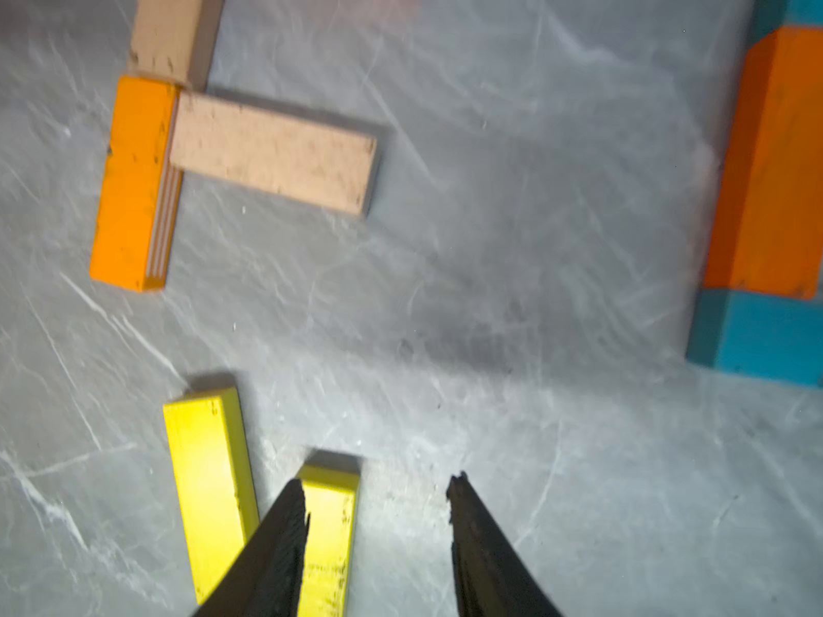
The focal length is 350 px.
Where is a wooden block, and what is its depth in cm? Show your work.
Pixel: (308, 161)
Edge pixels: (176, 129), (371, 177)
Size in pixels = √((371 − 176)² + (177 − 129)²) = 201 px
Actual size ≈ 8.8 cm
Distance = focal length × actual size / size in pixels = 350 × 8.8 / 201 = 15.3 cm
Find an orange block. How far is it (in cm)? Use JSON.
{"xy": [140, 185], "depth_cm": 15.4}
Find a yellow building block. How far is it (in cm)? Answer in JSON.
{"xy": [206, 431], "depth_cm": 15.6}
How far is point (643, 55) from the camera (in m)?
0.142
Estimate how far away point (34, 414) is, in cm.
18.3
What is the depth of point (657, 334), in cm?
14.7
